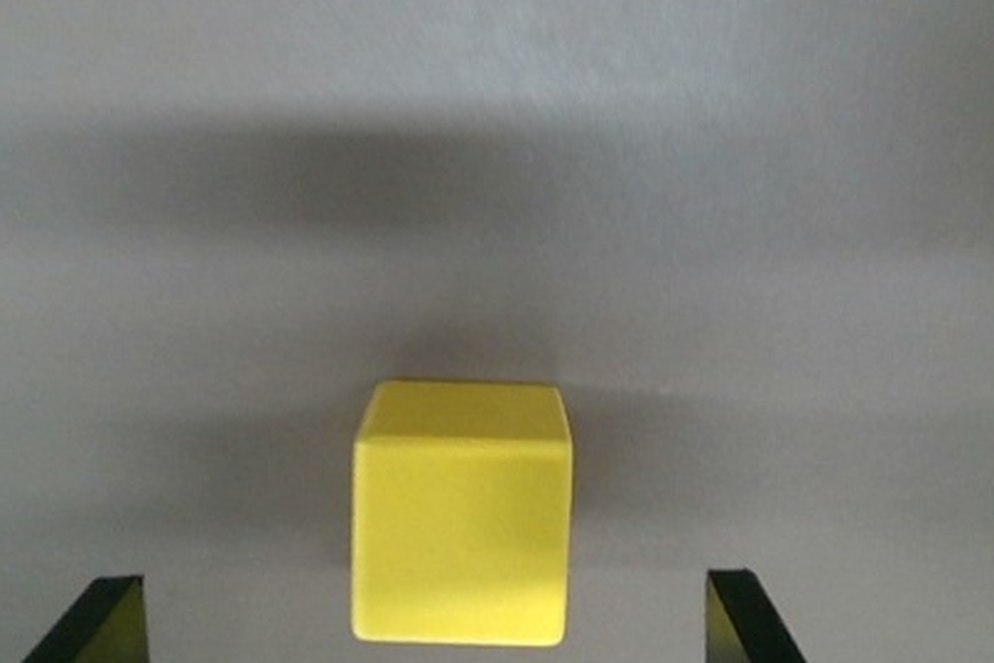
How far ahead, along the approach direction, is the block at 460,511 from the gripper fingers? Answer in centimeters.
Approx. 5.4 centimeters.
